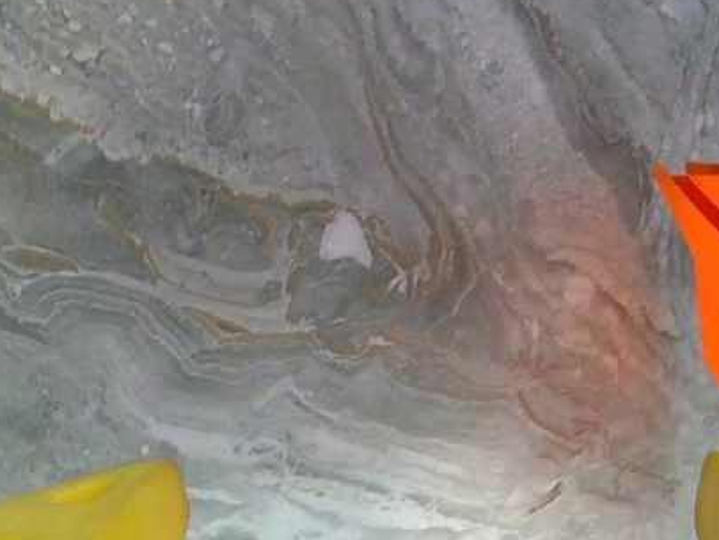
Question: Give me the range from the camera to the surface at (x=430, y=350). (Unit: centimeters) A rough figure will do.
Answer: About 26 cm from the camera.

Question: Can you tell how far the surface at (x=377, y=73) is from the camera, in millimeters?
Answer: About 250 mm from the camera.

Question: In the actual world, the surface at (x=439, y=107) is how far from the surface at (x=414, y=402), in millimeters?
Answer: Just about 112 mm.

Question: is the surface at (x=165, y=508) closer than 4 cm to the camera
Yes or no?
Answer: No

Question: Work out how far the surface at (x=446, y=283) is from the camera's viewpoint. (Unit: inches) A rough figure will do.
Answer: That's 10 in.

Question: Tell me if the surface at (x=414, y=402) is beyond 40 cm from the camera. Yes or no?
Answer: No

